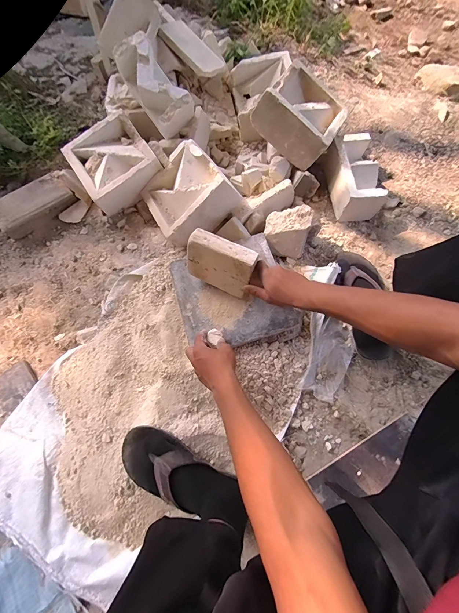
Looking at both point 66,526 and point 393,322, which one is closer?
point 393,322

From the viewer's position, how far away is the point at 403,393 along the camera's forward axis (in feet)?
2.130

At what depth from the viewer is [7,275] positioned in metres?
0.796

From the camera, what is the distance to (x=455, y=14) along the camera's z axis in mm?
1390

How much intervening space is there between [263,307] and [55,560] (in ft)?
2.071

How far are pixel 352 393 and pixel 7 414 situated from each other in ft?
2.570

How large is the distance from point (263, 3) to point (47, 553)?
5.539 ft

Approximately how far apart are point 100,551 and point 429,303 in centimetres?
72.1

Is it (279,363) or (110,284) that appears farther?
(110,284)

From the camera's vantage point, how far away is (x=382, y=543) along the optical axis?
11.48 inches

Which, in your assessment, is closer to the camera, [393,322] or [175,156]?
[393,322]

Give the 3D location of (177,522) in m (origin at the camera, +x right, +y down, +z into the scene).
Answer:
(-0.072, 0.300, 0.406)

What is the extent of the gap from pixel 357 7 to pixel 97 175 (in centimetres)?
161.1

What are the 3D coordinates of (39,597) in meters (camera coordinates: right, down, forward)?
(-0.358, 0.547, 0.550)

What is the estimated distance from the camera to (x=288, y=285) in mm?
543

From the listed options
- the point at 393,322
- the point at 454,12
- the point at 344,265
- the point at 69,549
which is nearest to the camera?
the point at 393,322

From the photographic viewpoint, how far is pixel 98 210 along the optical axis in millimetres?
824

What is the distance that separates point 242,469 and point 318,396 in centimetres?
35.4

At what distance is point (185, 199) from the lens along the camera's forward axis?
0.739 metres

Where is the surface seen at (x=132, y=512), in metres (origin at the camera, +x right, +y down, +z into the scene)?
(-0.189, 0.401, 0.570)

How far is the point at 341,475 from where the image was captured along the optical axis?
0.496 meters

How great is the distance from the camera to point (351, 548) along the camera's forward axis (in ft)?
1.010

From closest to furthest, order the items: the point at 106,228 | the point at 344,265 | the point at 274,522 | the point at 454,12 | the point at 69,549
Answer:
the point at 274,522
the point at 69,549
the point at 344,265
the point at 106,228
the point at 454,12
